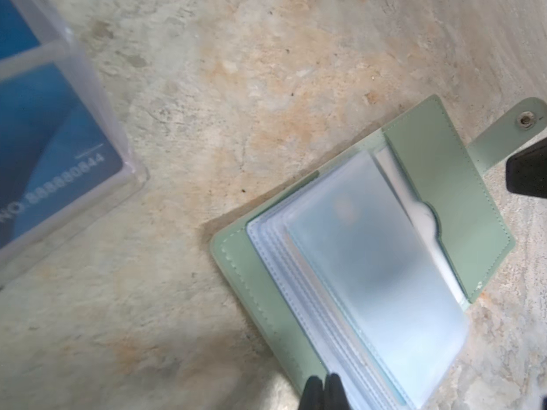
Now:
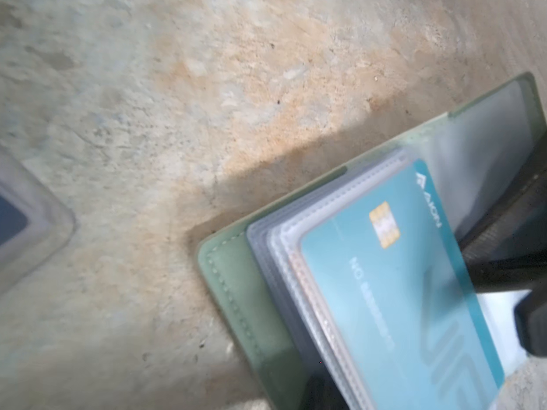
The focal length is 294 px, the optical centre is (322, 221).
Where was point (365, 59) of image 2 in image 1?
[363, 62]
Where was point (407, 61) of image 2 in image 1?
[401, 63]
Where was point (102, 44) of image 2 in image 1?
[165, 50]
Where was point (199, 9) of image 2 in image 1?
[232, 23]
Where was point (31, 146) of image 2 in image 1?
[119, 119]
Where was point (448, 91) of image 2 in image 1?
[438, 89]
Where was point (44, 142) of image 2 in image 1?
[126, 117]
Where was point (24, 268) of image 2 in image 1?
[115, 202]
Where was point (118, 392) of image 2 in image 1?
[175, 297]
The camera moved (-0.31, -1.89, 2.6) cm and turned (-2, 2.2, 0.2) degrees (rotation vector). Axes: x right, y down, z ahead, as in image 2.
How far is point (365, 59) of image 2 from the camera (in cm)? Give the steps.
Same point in image 1: (363, 62)
Lens distortion: small, but non-square pixels can throw off triangulation
Estimated depth ≈ 13.8 cm
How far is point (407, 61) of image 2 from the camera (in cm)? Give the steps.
Same point in image 1: (401, 63)
Lens distortion: small, but non-square pixels can throw off triangulation
Estimated depth ≈ 15.4 cm
